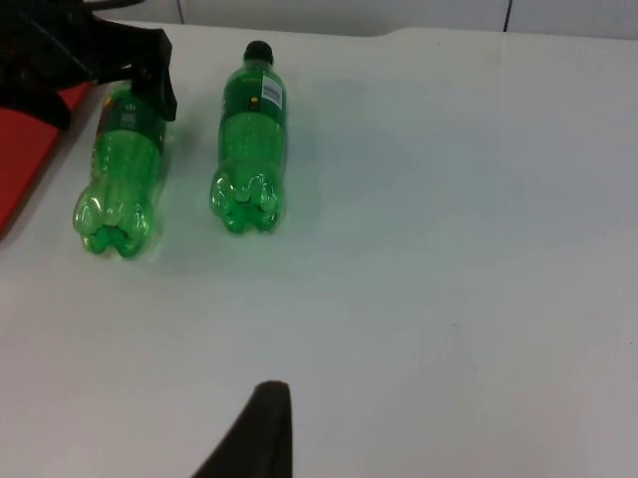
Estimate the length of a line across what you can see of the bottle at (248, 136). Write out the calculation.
True size ~ 5.9 cm
Edge pixels: (219, 135), (285, 138)
Size in pixels = sqrt((285 - 219)**2 + (138 - 135)**2) = 66 px
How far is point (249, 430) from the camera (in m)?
0.093
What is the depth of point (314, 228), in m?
0.523
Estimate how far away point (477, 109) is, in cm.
62.4
